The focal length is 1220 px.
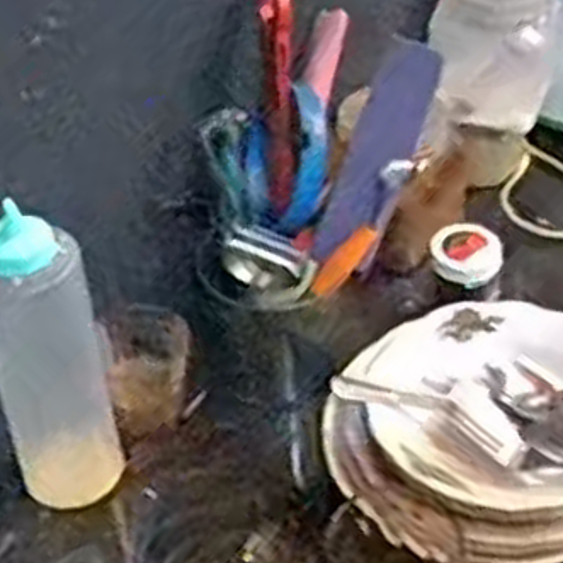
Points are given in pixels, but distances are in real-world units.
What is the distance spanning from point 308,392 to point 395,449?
0.14 metres

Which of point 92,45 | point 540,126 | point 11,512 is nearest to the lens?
point 92,45

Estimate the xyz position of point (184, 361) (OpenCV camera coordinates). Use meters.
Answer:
(-0.071, 0.058, 0.902)

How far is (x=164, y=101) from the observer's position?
803 mm

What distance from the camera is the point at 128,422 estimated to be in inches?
35.57

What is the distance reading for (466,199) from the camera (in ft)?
3.54

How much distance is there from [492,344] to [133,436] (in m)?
0.27

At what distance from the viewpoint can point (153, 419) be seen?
907 mm

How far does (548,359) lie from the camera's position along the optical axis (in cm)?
88.8

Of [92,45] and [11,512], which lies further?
[11,512]

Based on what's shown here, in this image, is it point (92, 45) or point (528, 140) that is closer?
point (92, 45)

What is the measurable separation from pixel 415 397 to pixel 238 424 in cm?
15.3

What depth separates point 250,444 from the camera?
36.49 inches

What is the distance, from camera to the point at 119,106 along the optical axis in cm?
79.6

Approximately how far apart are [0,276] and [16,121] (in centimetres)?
10.0

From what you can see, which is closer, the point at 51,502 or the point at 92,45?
the point at 92,45

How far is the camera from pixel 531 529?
2.505ft

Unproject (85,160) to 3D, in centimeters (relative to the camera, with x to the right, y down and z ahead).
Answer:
(-12.9, -8.0, 80.8)

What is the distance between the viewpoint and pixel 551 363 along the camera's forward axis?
889mm

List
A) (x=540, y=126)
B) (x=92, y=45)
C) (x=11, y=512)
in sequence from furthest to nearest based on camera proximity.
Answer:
1. (x=540, y=126)
2. (x=11, y=512)
3. (x=92, y=45)

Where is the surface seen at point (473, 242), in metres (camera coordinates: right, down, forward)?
(0.151, -0.031, 0.952)

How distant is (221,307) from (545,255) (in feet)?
1.18

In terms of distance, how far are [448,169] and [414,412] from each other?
30.6 cm
